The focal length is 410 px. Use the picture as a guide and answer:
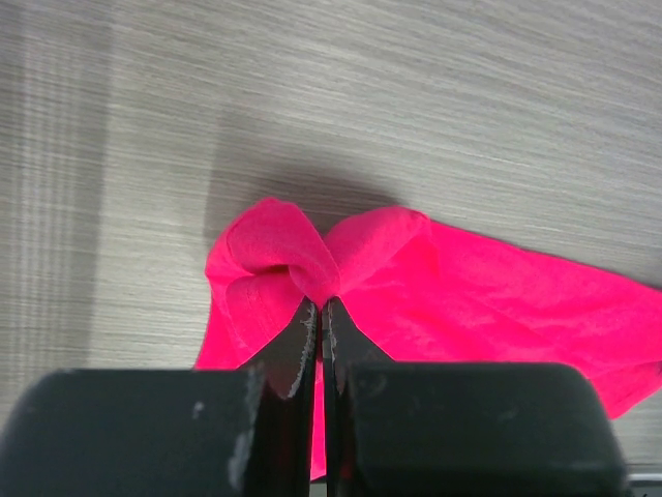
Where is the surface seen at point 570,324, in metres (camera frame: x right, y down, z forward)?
(0.238, 0.074, 0.403)

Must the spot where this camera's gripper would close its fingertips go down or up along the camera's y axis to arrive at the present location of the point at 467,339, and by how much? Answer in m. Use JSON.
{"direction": "down", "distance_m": 0.065}

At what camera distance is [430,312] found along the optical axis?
0.363 m

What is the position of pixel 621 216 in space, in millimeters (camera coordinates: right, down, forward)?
(285, -33, 396)

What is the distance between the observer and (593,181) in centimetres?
37.5

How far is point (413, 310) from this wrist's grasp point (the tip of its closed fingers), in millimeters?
224

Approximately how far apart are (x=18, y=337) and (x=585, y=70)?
1.650ft

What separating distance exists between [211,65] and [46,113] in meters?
0.112

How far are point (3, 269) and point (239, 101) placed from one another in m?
0.207

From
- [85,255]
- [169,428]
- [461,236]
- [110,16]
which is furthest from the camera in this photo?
[461,236]

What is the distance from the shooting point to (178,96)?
0.911 feet

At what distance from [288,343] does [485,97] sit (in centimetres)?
30.5

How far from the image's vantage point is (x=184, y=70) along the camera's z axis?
0.898 ft

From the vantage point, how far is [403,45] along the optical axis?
11.82 inches

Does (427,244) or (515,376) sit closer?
(515,376)

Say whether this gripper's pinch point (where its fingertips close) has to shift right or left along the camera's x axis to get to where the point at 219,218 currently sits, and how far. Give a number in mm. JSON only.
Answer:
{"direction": "left", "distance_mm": 82}

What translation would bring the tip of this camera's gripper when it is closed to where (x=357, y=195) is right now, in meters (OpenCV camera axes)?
(0.024, -0.063, 0.179)

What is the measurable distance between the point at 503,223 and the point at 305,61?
0.723 feet

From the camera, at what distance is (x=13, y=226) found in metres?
0.280

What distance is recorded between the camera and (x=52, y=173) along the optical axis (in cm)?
27.5

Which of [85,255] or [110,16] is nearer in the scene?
[110,16]

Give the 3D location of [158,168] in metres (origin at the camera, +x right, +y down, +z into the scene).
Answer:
(-0.124, -0.059, 0.289)

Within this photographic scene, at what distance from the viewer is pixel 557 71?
1.094 ft

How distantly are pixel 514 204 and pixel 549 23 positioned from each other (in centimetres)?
14.6

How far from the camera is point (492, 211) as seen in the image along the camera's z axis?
1.185 ft

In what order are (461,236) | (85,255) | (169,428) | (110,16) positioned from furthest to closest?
(461,236) > (85,255) > (110,16) > (169,428)

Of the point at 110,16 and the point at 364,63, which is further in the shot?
the point at 364,63
